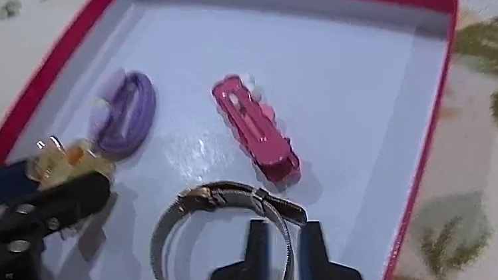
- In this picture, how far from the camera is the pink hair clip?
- 6.9in
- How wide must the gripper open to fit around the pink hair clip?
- 0.7in
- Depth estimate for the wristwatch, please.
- 6.5in
